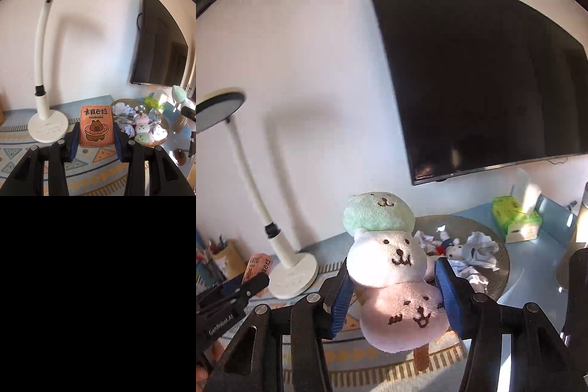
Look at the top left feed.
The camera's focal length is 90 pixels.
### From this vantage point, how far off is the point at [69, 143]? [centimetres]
7.5 cm

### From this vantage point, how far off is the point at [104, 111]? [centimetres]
12.2 cm

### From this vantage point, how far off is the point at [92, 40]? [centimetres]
31.9 cm

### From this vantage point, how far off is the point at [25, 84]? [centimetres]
27.8 cm

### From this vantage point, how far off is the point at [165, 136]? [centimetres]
23.6 cm

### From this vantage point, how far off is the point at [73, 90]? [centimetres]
39.3 cm

